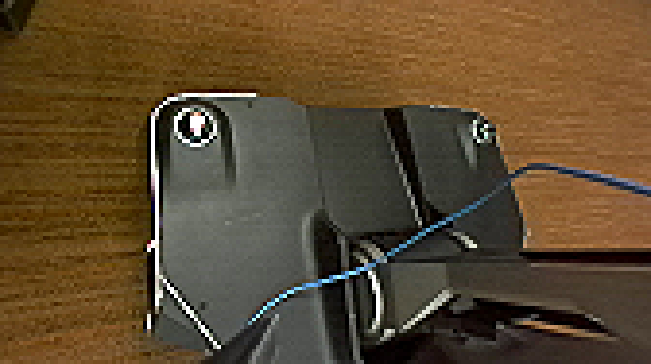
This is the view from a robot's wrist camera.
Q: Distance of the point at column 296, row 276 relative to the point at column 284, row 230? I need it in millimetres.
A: 64 millimeters
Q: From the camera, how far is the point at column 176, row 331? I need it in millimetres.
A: 430 millimeters
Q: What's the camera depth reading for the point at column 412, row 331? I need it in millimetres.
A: 396 millimeters
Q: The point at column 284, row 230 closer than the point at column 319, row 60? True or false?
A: true
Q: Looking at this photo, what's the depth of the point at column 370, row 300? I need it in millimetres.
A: 426 millimeters
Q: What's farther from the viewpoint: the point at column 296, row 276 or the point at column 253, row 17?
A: the point at column 253, row 17
